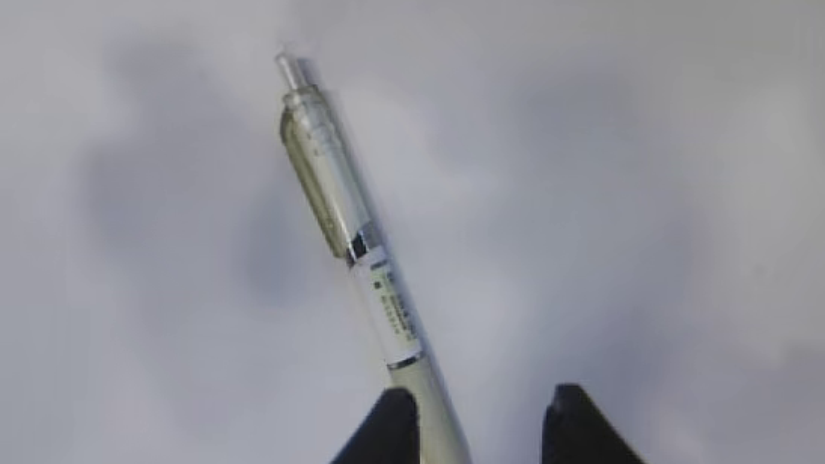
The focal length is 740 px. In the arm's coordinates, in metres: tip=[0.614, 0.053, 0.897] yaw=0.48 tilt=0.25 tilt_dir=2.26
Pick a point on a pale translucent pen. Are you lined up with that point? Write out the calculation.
Pale translucent pen: at (316, 146)
Where the gripper would land: (488, 276)
Error right in the image ≈ -0.050 m
Error up in the image ≈ 0.038 m
Image right, in the arm's axes = (cos(yaw), sin(yaw)) = (cos(0.48), sin(0.48)) = (0.887, 0.462)
Image up, in the arm's axes = (-sin(yaw), cos(yaw)) = (-0.462, 0.887)
Move = error right × image right + error up × image up = -0.050 × (0.887, 0.462) + 0.038 × (-0.462, 0.887) = (-0.062, 0.011) m
New position = tip + move = (0.614, 0.053) + (-0.062, 0.011) = (0.552, 0.064) m
Distance to move = √((-0.062)² + 0.011²) = 0.063 m
Lined up (within 0.02 m)? 0.063 ≥ 0.02, so no
